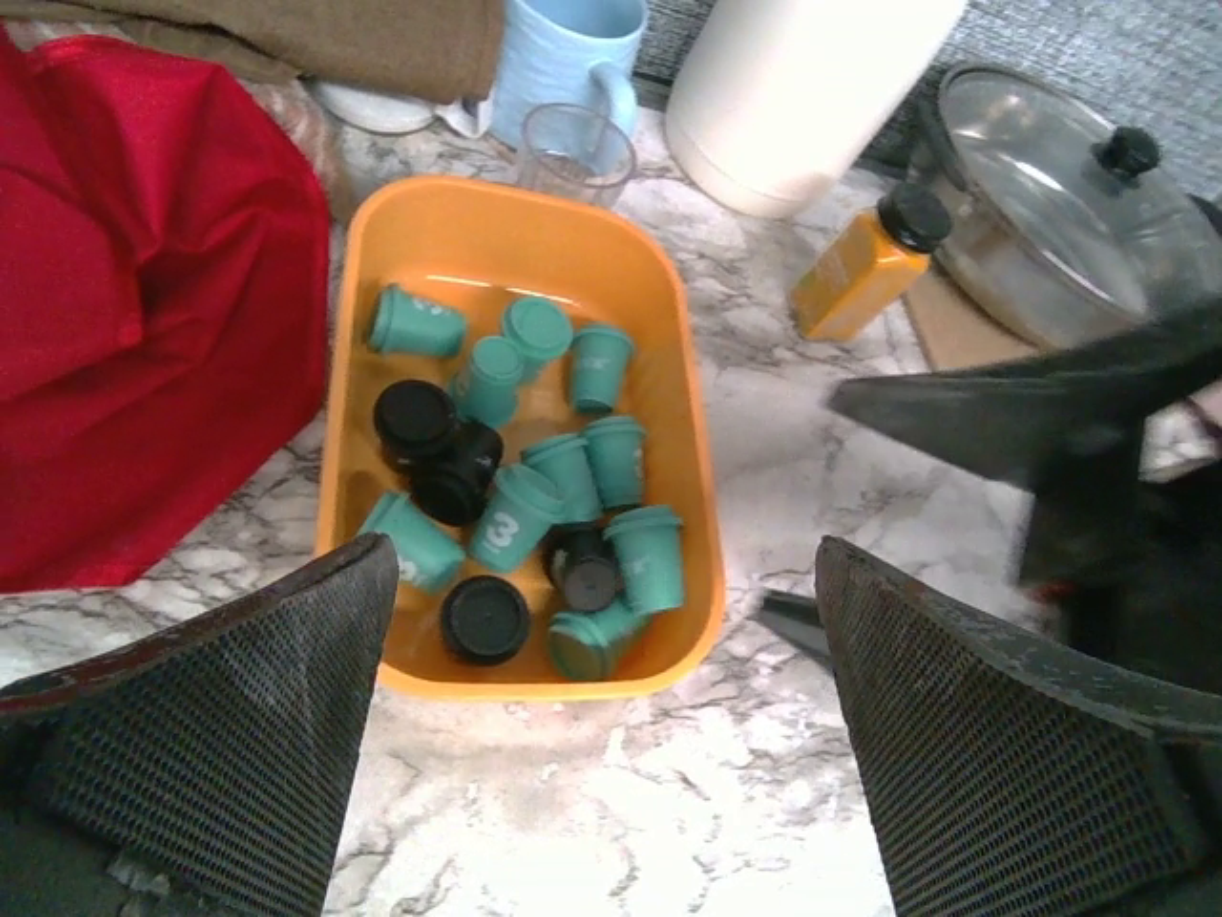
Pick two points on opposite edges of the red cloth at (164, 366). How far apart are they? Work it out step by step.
Real size ≈ 19.8 cm
Endpoints: (164, 56), (164, 554)
Apparent size = 554 - 56 = 498 px
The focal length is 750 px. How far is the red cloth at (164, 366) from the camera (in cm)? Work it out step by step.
Distance from the camera = focal length * real size / apparent size = 750 * 19.8 / 498 = 29.8 cm
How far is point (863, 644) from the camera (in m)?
0.118
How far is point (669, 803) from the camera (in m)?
0.333
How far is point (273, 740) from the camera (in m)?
0.099
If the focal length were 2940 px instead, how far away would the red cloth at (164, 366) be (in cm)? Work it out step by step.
Distance from the camera = focal length * real size / apparent size = 2940 * 19.8 / 498 = 116.9 cm
